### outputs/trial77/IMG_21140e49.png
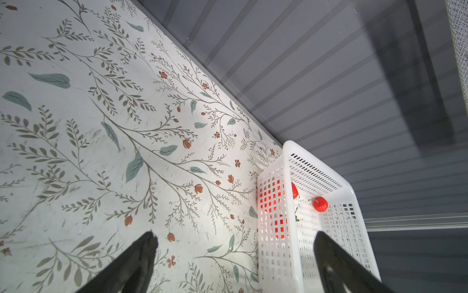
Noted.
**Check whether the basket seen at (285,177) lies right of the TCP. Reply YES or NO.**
YES

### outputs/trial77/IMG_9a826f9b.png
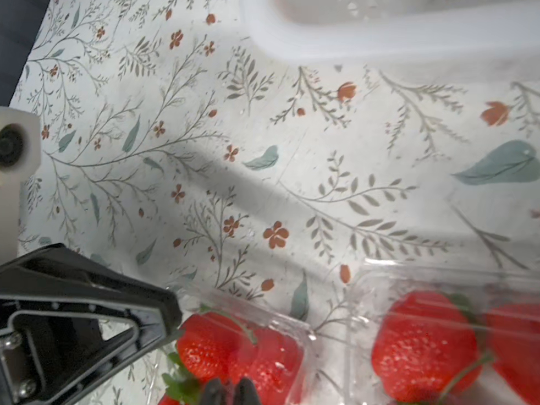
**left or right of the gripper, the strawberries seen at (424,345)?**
right

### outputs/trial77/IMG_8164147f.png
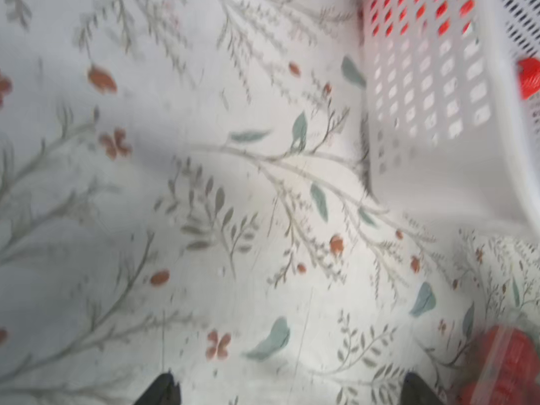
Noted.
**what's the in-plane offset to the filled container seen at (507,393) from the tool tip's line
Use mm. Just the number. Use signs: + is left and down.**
[-143, +114]

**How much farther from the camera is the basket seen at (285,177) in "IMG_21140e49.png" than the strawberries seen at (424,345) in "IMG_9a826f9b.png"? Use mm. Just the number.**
113

